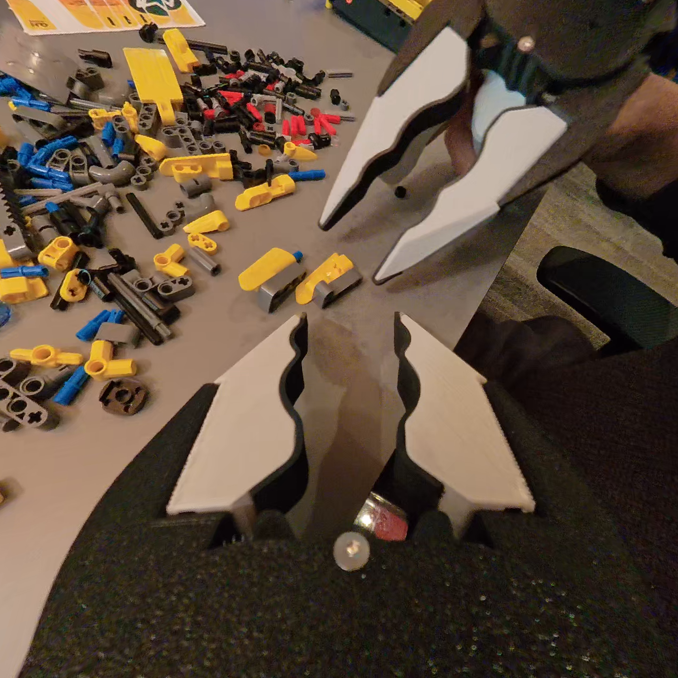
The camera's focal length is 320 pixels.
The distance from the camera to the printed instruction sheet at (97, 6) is 25 cm.
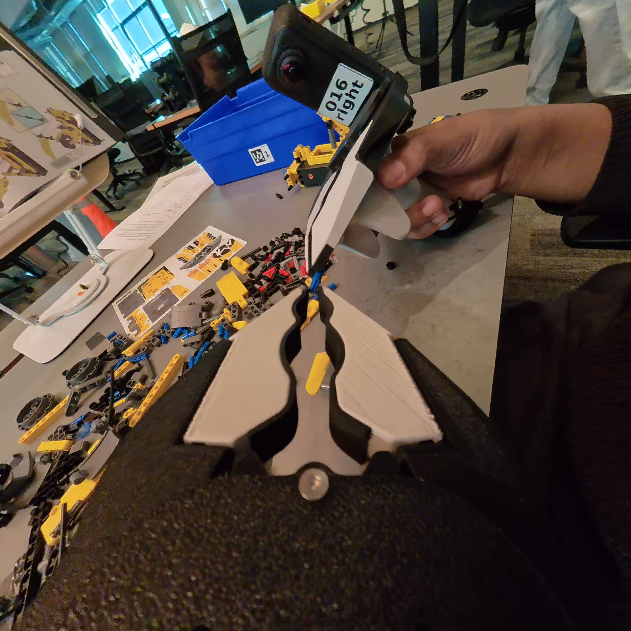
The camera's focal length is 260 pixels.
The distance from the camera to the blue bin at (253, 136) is 45 cm.
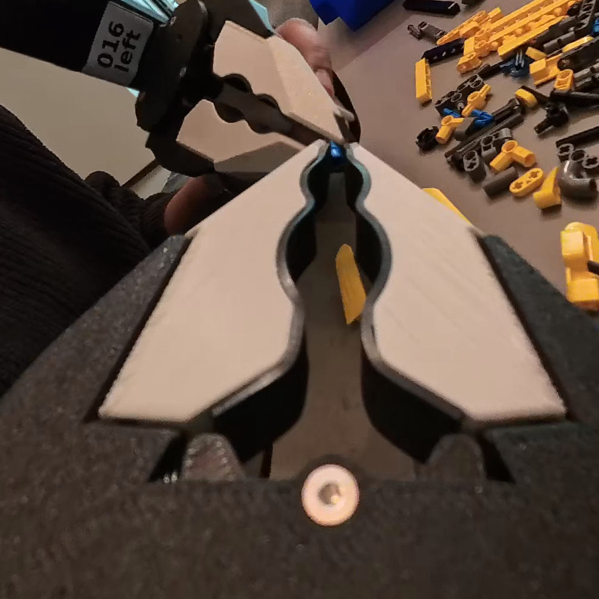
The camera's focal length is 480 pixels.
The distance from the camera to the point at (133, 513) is 6 cm.
